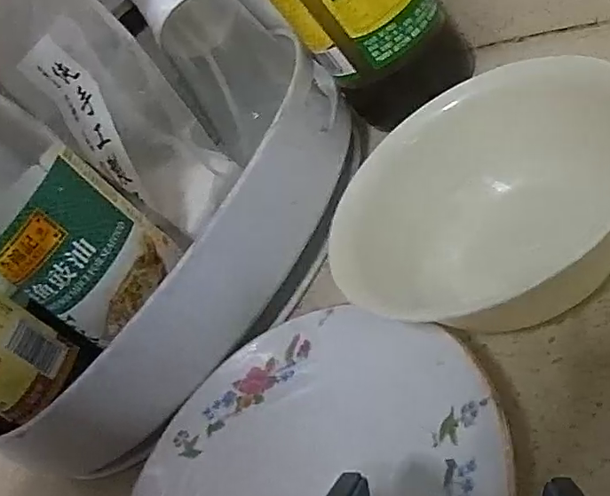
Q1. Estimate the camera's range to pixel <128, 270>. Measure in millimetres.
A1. About 280 millimetres.

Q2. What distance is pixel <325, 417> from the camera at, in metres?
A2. About 0.230 metres.

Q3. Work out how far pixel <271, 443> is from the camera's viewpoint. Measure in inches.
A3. About 9.5 inches.

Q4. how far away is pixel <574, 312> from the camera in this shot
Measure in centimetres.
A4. About 19.9 centimetres.

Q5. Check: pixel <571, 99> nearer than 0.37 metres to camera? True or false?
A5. True.

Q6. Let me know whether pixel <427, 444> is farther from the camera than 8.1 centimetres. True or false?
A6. True.

